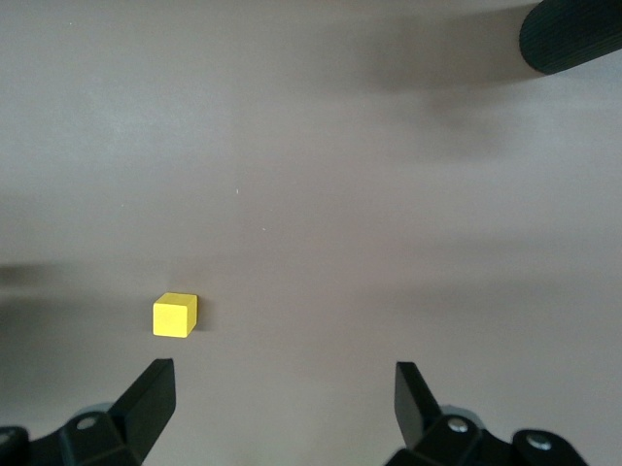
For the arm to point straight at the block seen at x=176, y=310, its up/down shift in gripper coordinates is 9.0 cm down.
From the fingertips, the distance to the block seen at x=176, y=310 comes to 41.5 cm.
